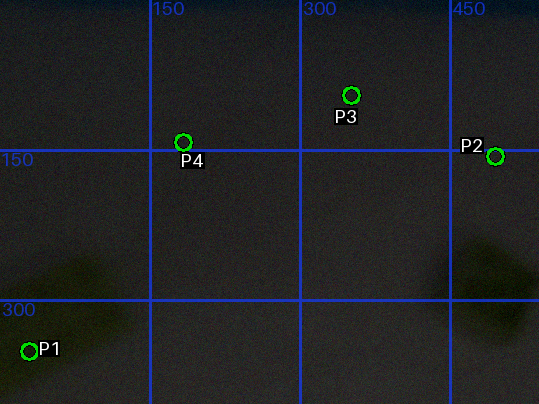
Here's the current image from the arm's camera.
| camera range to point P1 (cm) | 26.8 |
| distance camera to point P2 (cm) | 36.4 |
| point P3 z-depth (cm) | 35.4 |
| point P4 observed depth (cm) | 32.8 |
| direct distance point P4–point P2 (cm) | 14.2 |
